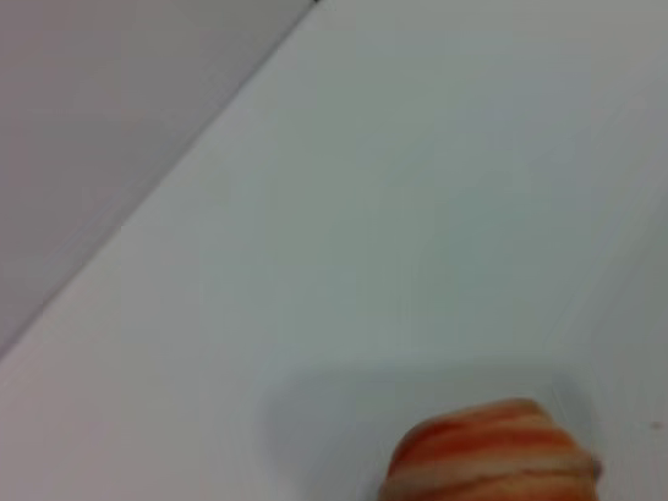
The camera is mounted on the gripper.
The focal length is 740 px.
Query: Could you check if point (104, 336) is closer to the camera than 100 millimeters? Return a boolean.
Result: false
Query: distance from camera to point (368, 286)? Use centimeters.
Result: It's roughly 27.1 centimeters from the lens.
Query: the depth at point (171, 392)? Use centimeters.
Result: I'd estimate 27.3 centimeters.
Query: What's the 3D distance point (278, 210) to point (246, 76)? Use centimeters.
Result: 6.8 centimeters
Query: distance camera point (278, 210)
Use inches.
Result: Maybe 11.7 inches.
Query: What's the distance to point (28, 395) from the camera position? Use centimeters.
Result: Looks like 28.8 centimeters.
